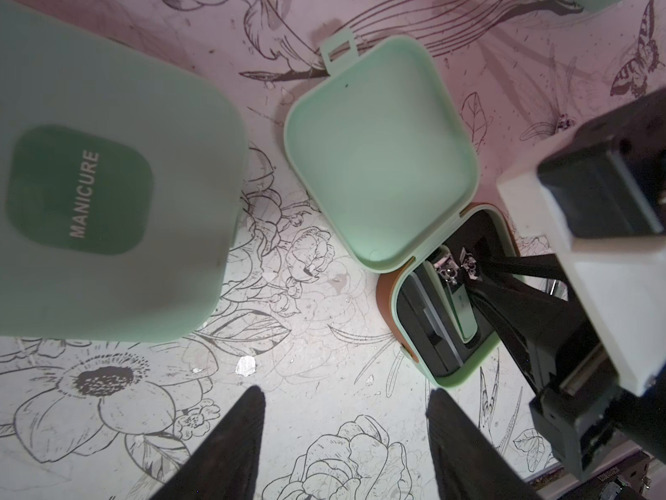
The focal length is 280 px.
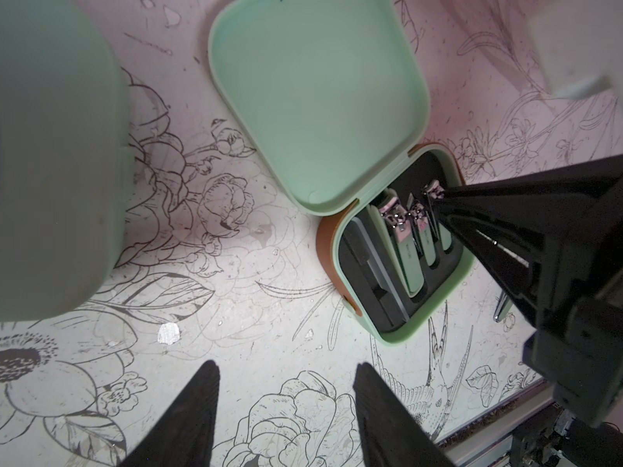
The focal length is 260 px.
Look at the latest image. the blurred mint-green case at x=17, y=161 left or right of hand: Left.
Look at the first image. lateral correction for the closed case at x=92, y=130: Left: 9.2 centimeters.
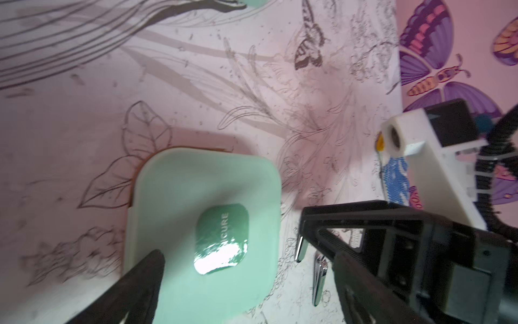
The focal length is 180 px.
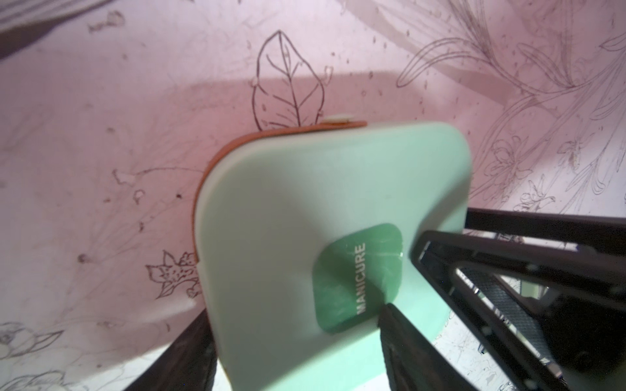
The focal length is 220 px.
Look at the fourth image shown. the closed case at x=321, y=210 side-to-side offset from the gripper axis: Right: 0.6 centimeters.
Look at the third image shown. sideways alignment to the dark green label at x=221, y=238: Left: 1.9 centimeters.
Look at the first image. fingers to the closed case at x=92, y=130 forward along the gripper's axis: 4.6 centimeters.
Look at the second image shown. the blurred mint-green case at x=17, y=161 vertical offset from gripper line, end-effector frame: Up: 6.8 centimeters.
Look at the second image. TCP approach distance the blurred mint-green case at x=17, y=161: 2.3 centimeters.
